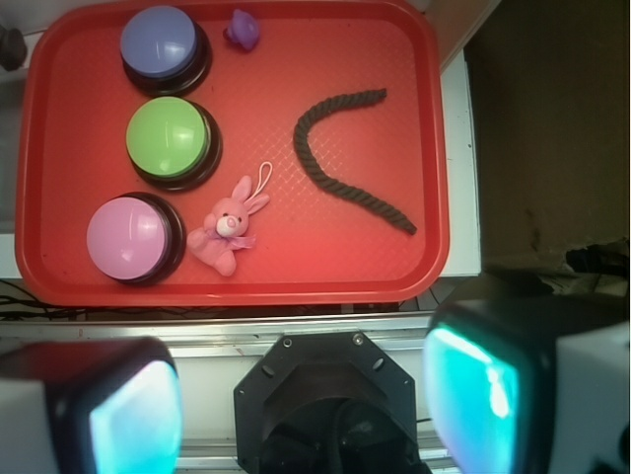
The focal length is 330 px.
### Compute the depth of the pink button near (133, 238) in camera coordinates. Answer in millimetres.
270 mm

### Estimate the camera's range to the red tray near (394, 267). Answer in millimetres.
312 mm

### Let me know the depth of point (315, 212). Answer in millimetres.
313 mm

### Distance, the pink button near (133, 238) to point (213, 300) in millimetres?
86 mm

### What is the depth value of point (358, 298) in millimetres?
299 mm

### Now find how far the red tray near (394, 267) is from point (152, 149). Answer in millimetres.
248 mm

